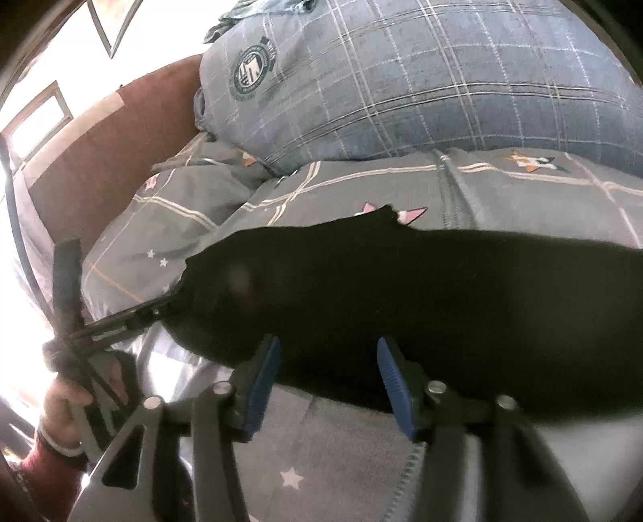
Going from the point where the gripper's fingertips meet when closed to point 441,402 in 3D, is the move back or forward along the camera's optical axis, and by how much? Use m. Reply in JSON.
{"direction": "back", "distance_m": 0.061}

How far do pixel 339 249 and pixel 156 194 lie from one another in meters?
0.479

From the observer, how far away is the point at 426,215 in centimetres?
20.7

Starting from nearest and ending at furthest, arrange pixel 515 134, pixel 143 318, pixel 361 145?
pixel 143 318 → pixel 515 134 → pixel 361 145

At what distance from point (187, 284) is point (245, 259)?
0.097 metres

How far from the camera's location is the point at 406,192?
0.247 meters

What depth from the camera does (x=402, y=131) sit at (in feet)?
1.117

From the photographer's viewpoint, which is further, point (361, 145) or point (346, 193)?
point (361, 145)

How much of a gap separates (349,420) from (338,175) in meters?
0.344

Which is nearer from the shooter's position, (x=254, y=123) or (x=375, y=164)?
(x=375, y=164)

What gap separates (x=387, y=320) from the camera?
0.467 ft

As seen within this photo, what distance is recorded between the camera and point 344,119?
36.8 cm

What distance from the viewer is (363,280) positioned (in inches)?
6.55

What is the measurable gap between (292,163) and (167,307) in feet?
1.286

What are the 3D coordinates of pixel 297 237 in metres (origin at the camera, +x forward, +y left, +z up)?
(0.225, 0.027, 0.034)

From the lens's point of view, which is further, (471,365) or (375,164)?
(375,164)

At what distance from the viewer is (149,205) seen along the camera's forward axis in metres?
0.408

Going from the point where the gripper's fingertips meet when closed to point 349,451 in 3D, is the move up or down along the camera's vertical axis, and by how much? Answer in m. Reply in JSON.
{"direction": "down", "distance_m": 0.065}

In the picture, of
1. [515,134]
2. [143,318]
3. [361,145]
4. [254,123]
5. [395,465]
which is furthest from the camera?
[254,123]

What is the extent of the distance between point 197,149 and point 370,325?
593mm

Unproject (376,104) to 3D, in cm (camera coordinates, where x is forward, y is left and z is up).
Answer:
(32.7, -8.0, 27.5)

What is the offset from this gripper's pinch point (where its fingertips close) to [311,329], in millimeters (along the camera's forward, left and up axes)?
(34, 12, 0)

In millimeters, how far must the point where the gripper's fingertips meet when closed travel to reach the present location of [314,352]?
27

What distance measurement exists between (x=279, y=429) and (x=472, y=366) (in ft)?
0.410

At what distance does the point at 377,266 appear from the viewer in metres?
0.167

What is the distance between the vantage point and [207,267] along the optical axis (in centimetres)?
26.7

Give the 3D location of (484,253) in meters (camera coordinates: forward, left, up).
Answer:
(0.134, -0.100, 0.013)
